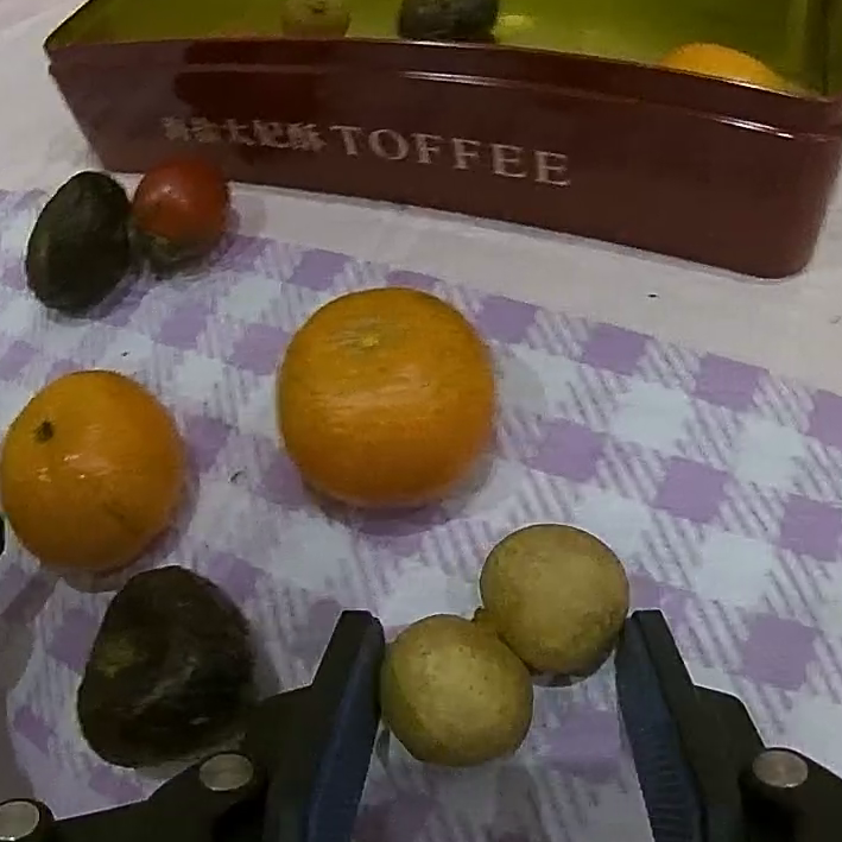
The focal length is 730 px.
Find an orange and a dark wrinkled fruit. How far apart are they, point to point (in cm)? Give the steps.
Orange: pixel (387, 385), depth: about 12.3 cm
Dark wrinkled fruit: pixel (163, 690), depth: about 10.4 cm
Difference in the image plane: about 6.1 cm
Depth difference = 12.3 - 10.4 = 1.9 cm
Distance = sqrt(difference in the image plane^2 + depth difference^2) = sqrt(6.1^2 + 1.9^2) = 6.4 cm
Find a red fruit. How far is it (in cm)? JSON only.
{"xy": [183, 203], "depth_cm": 16.9}
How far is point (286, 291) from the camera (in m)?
0.175
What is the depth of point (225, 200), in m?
0.177
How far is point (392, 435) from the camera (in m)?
0.123
